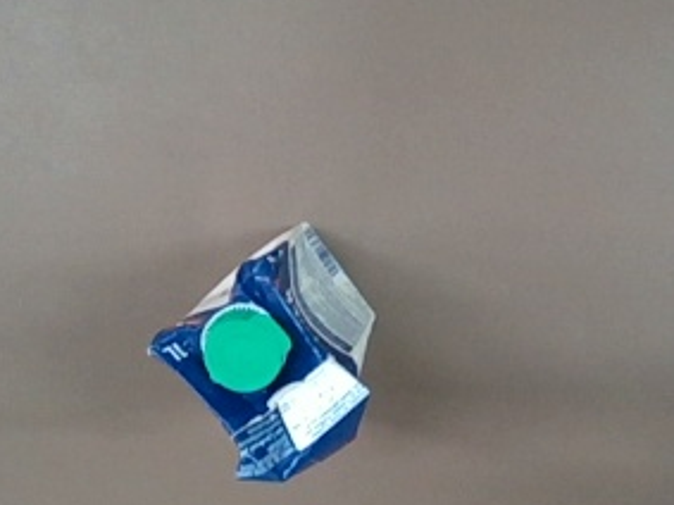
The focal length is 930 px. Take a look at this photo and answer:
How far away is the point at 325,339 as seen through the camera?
1.313ft

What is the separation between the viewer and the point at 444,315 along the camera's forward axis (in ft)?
1.80

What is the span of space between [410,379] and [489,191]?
0.399 ft

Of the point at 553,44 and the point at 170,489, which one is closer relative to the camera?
the point at 553,44

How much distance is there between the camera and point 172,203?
54.9cm

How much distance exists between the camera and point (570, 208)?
1.773ft

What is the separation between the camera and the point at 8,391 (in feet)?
1.85

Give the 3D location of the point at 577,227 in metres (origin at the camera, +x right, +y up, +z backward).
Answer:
(0.142, 0.015, -0.541)

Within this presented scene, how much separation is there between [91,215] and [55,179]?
0.03 m

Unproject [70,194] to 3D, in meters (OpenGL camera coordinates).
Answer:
(-0.158, 0.035, -0.551)

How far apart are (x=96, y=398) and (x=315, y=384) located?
24.3 centimetres

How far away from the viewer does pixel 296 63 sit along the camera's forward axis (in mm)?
538

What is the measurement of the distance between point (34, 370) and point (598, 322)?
0.34 meters

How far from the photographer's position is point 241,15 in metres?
0.54

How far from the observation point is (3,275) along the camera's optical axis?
55.7 centimetres

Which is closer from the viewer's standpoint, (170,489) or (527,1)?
(527,1)

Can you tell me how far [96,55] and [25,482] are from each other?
0.26 meters

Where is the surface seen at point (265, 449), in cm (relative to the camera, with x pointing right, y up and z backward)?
(-2.8, -7.8, -36.5)

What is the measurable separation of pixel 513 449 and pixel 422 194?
16.4 centimetres

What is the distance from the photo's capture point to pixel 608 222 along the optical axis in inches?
21.28
